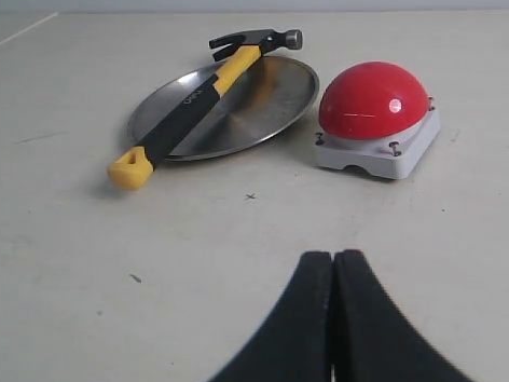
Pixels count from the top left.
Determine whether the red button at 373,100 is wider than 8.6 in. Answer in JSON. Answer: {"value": false}
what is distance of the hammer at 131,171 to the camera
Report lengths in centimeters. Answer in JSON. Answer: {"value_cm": 45}
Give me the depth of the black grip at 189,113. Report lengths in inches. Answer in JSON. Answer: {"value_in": 20}
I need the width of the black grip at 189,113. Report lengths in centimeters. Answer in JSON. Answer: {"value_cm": 3}
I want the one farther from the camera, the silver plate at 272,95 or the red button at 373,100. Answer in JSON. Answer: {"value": "silver plate"}
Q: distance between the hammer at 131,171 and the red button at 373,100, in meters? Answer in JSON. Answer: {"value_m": 0.21}
